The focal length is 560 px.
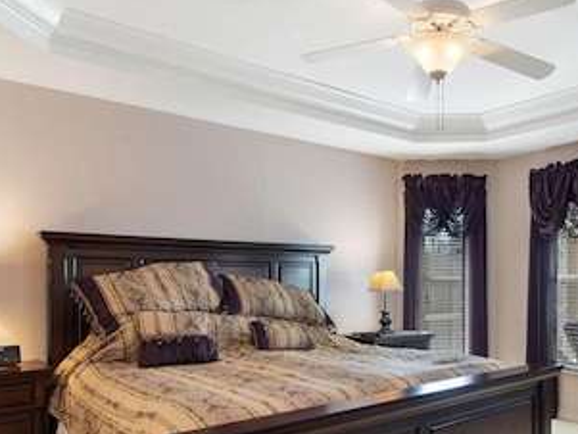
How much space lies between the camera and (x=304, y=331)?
393cm

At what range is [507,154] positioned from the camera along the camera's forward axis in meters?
5.25

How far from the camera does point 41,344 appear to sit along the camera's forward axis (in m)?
3.90

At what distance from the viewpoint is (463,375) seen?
2.80 metres

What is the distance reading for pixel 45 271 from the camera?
395 centimetres

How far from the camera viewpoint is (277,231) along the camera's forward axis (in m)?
4.96

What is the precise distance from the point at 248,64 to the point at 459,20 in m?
1.83

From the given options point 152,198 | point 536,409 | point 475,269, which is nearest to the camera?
point 536,409

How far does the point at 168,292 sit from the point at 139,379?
3.19 ft

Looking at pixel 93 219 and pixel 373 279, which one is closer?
pixel 93 219

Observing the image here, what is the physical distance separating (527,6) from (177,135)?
2938mm

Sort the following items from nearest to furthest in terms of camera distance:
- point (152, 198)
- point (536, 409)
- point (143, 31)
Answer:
point (536, 409), point (143, 31), point (152, 198)

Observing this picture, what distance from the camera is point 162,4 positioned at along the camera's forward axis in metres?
3.21

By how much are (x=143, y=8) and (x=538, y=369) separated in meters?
2.91

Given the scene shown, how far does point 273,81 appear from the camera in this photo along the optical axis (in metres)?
4.17

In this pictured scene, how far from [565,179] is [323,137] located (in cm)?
216

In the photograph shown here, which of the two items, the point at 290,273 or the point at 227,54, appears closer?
the point at 227,54

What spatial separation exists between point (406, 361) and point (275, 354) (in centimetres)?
86

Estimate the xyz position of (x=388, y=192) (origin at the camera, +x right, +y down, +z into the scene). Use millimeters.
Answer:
(1035, -237, 5678)

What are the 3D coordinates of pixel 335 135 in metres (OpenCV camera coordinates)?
(0.42, -0.68, 4.90)

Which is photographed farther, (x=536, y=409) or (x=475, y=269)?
(x=475, y=269)

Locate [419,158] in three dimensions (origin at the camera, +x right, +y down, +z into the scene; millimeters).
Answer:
(1335, -585, 5613)

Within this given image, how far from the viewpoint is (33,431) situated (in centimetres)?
331
